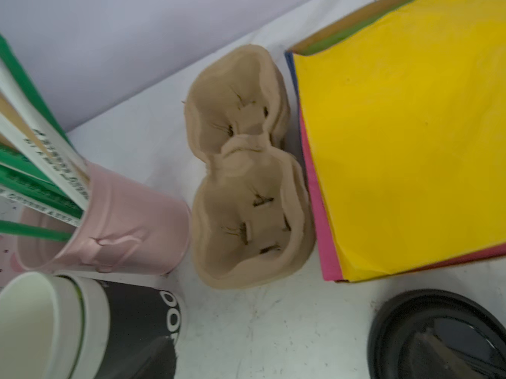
- Camera frame vertical offset sign from the tool axis for the yellow sheet near column 480, row 113: Up.
- lateral correction for the pink holder near column 129, row 236: Left.
- the yellow sheet near column 480, row 113 left/right of gripper: Right.
- forward distance from the fingertips along the approach axis to the yellow sheet near column 480, row 113: 0.120 m.
